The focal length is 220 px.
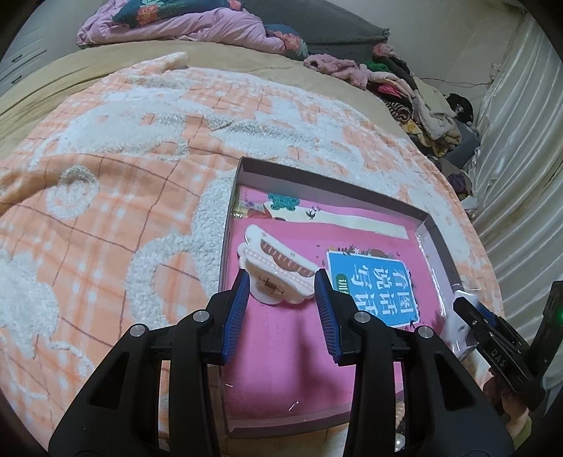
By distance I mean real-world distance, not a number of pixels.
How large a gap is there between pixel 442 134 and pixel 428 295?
1589 mm

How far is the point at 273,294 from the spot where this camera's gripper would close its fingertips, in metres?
0.032

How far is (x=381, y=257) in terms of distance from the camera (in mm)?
236

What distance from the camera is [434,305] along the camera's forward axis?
22.3cm

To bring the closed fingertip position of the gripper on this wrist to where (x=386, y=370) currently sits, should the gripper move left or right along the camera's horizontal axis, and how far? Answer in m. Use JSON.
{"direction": "right", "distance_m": 0.031}

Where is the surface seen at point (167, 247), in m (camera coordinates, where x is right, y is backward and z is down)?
(-0.092, -0.159, 0.019)

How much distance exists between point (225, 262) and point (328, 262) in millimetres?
101

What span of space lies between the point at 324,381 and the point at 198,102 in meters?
0.422

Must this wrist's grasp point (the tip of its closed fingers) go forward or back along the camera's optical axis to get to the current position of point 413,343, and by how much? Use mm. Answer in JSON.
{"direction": "back", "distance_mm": 72}

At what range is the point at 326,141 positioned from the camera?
1.264ft

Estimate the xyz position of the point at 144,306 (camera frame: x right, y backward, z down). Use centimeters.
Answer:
(-9.9, -12.6, 5.9)

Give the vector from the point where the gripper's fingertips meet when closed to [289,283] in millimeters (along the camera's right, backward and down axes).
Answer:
(6, -18, 7)

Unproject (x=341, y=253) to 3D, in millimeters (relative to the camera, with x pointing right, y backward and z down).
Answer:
(62, -216, 31)

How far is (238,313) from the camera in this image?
0.087m

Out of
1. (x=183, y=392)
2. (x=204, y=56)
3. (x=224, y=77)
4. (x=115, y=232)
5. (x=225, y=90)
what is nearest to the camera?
(x=183, y=392)

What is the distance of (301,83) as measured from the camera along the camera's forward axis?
0.666 metres

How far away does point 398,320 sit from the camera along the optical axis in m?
0.189

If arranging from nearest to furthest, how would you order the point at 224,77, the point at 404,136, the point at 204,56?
the point at 224,77, the point at 204,56, the point at 404,136

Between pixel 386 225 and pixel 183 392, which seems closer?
pixel 183 392

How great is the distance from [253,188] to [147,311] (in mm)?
161

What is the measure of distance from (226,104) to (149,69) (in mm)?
265

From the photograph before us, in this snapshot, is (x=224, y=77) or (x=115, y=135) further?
(x=224, y=77)

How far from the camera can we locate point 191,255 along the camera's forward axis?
0.164m

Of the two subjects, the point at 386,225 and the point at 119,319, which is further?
the point at 386,225

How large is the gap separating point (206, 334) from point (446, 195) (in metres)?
0.677

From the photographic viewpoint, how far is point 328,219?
0.246 m

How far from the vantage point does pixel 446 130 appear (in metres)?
1.176
